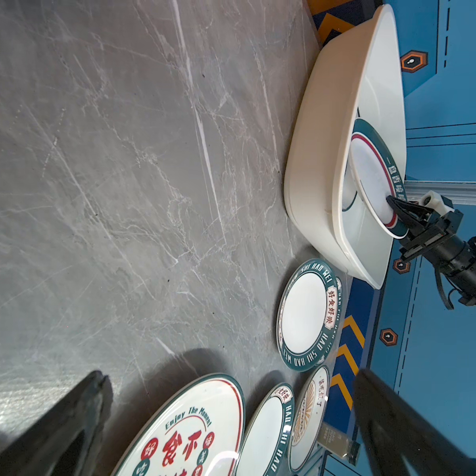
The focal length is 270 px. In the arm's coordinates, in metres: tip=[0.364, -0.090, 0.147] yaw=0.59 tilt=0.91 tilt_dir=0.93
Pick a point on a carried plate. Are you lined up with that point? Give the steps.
Carried plate: at (268, 433)
Spot straight below the gripper: (70, 289)
Error right in the picture ≈ 0.273 m
Error up in the picture ≈ -0.331 m
Picture right, in the arm's axes = (cos(yaw), sin(yaw)) = (cos(0.59), sin(0.59)) = (0.831, 0.556)
Picture up, in the arm's axes = (-sin(yaw), cos(yaw)) = (-0.556, 0.831)
Move = error right * picture right + error up * picture up = 0.273 * (0.831, 0.556) + (-0.331) * (-0.556, 0.831) = (0.411, -0.123) m
Goal = tip + move = (0.364, -0.090) + (0.411, -0.123) = (0.775, -0.213) m
Length of the move = sqrt(0.411^2 + (-0.123)^2) = 0.429 m
Lined up (within 0.02 m)? 0.429 >= 0.02, so no
